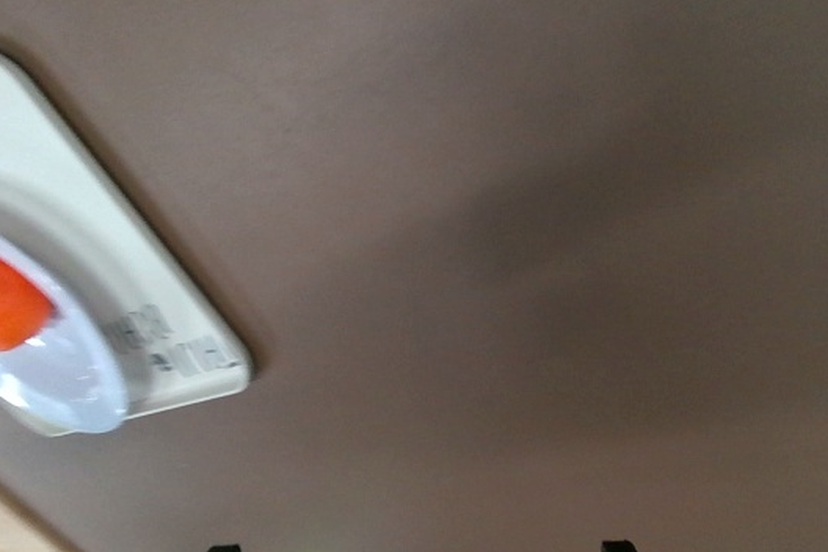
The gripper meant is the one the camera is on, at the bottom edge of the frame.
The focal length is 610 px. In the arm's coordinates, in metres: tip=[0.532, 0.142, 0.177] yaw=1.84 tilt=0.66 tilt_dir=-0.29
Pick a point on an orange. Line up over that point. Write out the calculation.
Orange: pixel (2, 311)
Going straight down, the gripper lands at: (575, 244)
Error right in the picture ≈ -0.411 m
Error up in the picture ≈ -0.115 m
Picture right, in the arm's axes = (cos(yaw), sin(yaw)) = (cos(1.84), sin(1.84)) = (-0.266, 0.964)
Picture up, in the arm's axes = (-sin(yaw), cos(yaw)) = (-0.964, -0.266)
Move = error right · picture right + error up · picture up = -0.411 · (-0.266, 0.964) + (-0.115) · (-0.964, -0.266) = (0.220, -0.366) m
Goal = tip + move = (0.532, 0.142) + (0.220, -0.366) = (0.752, -0.224) m
Length of the move = √(0.220² + (-0.366)²) = 0.427 m
Lined up already (within 0.02 m)? 0.427 ≥ 0.02, so no
